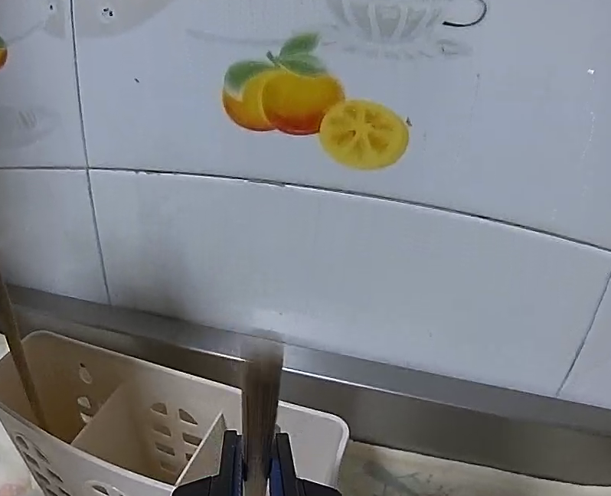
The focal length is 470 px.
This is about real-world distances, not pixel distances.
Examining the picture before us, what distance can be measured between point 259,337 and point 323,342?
44 millimetres

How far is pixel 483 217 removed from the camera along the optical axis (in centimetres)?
24.3

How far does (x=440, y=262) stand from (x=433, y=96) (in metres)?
0.091

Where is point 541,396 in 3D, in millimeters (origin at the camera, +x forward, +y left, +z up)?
(274, -159, -90)

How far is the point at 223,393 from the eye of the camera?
0.226 m

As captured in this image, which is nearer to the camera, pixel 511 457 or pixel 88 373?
pixel 88 373

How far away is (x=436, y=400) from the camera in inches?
10.70

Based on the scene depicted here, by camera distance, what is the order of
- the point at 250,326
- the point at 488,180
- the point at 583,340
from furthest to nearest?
1. the point at 250,326
2. the point at 583,340
3. the point at 488,180

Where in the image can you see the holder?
(129, 459)

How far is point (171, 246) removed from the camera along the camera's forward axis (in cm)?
29.9

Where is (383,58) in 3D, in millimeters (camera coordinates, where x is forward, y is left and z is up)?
(219, -40, 94)

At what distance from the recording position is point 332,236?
269mm

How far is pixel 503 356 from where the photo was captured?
0.273 meters

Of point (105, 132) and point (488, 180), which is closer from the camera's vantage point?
point (488, 180)

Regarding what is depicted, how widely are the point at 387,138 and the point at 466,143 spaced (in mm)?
41

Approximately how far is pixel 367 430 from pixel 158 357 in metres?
0.150

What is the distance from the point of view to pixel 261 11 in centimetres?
22.1

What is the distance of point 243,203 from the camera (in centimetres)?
27.3
